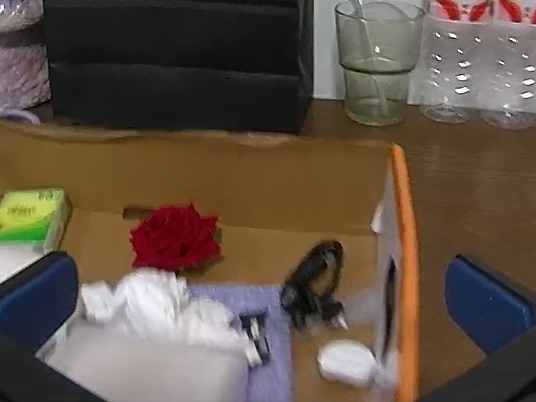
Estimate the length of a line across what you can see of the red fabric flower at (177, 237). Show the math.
Real span ≈ 5.3 cm
Edges: (131, 243), (215, 234)
Span in the image = √((215 - 131)² + (243 - 234)²) = 84 px
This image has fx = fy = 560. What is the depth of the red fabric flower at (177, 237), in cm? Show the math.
Depth = focal length · real span / span in the image = 560 · 5.3 / 84 = 35.3 cm
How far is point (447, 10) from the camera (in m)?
0.49
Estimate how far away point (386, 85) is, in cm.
53.1
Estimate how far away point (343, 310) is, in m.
0.30
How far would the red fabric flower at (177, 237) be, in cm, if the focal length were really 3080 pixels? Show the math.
Depth = focal length · real span / span in the image = 3080 · 5.3 / 84 = 194.3 cm
